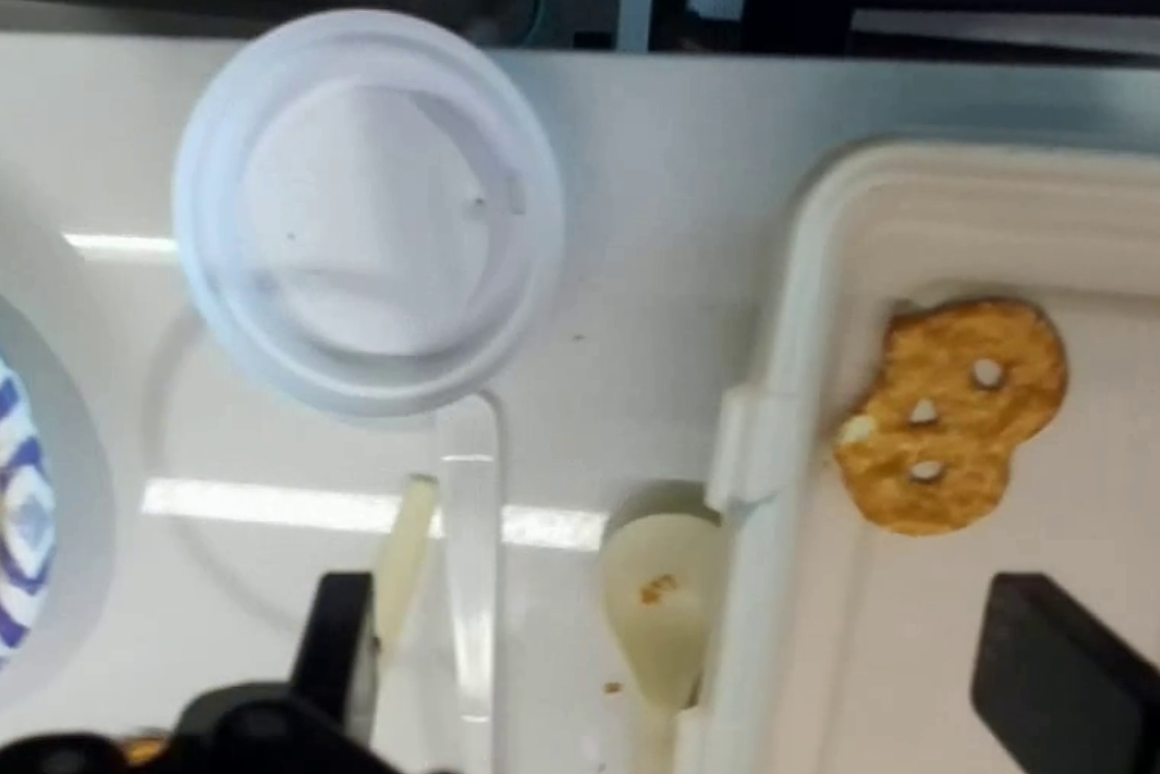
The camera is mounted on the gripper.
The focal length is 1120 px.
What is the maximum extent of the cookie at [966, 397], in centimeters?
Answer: About 6.1 centimeters.
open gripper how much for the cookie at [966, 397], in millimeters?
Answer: I'd put it at 38 millimeters.
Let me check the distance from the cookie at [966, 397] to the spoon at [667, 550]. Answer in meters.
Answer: I'd say 0.081 meters.
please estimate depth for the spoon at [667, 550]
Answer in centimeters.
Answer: About 29.6 centimeters from the camera.
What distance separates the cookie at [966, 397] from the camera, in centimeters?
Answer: 26.9 centimeters or so.
